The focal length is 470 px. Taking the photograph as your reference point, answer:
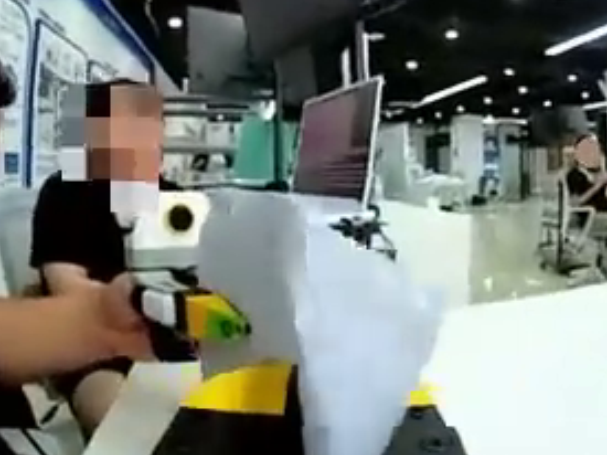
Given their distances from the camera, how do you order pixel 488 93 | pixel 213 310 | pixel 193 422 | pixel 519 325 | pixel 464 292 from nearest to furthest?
pixel 193 422
pixel 213 310
pixel 519 325
pixel 464 292
pixel 488 93

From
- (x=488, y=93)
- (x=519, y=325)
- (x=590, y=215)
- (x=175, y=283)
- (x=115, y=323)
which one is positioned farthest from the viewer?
(x=488, y=93)

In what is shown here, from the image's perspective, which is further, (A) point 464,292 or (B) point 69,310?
(A) point 464,292

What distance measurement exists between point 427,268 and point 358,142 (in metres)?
1.453

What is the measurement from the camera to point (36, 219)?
1.082 meters

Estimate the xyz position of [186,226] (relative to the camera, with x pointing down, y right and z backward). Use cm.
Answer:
(0.1, -9.6, -37.5)

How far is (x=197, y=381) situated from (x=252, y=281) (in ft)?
0.828

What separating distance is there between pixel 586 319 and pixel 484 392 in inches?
11.32

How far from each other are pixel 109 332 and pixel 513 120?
18.355ft

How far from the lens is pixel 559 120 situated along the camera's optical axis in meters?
4.109

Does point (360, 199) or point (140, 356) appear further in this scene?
point (360, 199)

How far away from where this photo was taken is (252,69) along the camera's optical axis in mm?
1712

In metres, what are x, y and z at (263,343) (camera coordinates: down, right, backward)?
(0.066, -0.022, -0.256)

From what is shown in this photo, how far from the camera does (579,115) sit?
4.011 m

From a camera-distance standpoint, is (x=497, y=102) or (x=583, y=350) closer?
(x=583, y=350)

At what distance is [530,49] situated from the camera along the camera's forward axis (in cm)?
483.2

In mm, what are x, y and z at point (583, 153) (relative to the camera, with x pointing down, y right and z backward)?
(-529, 2326, -3321)

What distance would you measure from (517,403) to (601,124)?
668.9 cm

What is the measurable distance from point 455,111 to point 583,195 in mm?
2352

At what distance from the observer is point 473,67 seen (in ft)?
16.589

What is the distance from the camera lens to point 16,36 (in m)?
2.022

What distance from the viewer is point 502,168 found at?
5125 mm

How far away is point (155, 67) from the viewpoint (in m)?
5.302
